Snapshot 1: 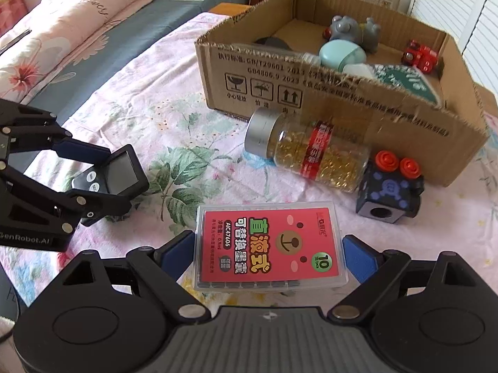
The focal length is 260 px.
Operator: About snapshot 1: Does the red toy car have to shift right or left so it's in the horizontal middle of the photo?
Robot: left
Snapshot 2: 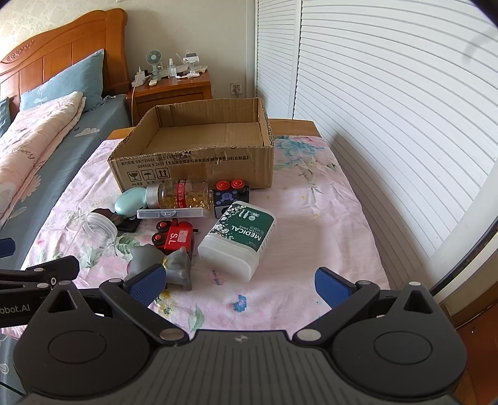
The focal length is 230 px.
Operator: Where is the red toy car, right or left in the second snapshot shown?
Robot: left
